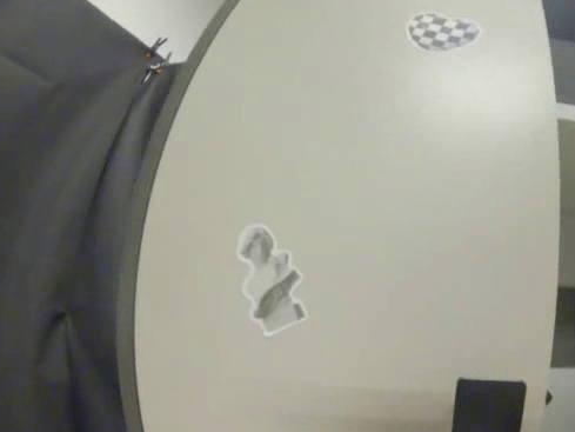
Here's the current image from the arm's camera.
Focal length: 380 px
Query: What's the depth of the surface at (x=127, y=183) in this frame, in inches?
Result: That's 37.7 inches.
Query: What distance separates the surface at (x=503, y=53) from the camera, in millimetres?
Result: It's roughly 194 millimetres from the lens.
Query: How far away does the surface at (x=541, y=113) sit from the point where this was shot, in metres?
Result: I'd estimate 0.174 metres.
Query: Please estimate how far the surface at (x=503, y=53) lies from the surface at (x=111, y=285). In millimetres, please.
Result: That's roughly 925 millimetres.
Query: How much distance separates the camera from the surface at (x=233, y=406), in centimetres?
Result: Roughly 19.2 centimetres.
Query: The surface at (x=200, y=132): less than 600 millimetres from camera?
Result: Yes.
